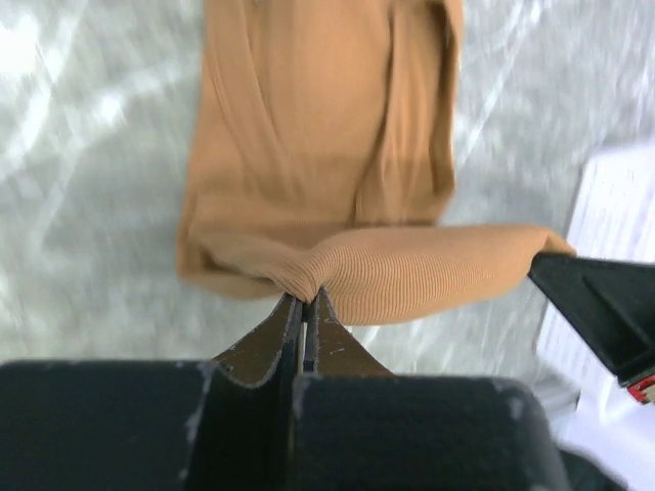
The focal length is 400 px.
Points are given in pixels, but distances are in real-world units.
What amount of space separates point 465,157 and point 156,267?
0.279 m

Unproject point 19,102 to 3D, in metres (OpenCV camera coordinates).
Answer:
(-0.141, -0.067, 0.182)

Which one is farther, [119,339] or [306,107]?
[306,107]

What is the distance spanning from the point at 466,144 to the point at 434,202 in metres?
0.072

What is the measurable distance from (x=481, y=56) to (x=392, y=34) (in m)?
0.113

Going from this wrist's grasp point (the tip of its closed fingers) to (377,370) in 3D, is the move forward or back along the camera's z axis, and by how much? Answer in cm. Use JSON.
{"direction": "back", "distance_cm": 6.4}

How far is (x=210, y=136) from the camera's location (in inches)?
9.09

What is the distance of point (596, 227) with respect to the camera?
0.480 meters

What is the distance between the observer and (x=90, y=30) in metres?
0.190

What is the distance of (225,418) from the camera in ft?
0.144

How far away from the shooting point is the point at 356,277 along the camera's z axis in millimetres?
165

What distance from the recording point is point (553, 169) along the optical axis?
45.8cm

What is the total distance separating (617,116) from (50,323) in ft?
2.119

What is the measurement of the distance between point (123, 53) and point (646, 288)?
0.990 feet

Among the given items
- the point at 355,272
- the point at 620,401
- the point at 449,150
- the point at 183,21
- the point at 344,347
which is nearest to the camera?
the point at 344,347

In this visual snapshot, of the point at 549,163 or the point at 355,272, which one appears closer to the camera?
the point at 355,272

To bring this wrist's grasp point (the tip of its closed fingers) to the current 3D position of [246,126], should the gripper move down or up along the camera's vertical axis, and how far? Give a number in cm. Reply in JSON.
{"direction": "up", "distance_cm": 9.0}

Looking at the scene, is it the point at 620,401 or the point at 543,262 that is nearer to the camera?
the point at 543,262

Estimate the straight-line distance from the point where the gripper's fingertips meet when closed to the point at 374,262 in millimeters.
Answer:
35

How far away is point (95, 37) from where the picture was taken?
19.2 centimetres

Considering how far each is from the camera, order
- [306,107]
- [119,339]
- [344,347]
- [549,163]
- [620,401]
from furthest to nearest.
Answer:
[620,401] > [549,163] > [306,107] > [119,339] > [344,347]

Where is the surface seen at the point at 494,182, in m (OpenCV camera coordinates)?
(0.170, -0.066, 0.401)

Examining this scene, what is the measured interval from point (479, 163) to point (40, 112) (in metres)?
0.341

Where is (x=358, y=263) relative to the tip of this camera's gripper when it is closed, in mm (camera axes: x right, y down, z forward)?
(19, -11, 17)

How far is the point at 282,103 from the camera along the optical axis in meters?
0.248

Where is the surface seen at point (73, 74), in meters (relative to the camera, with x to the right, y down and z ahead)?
(-0.121, -0.084, 0.190)

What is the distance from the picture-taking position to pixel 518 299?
0.488 m
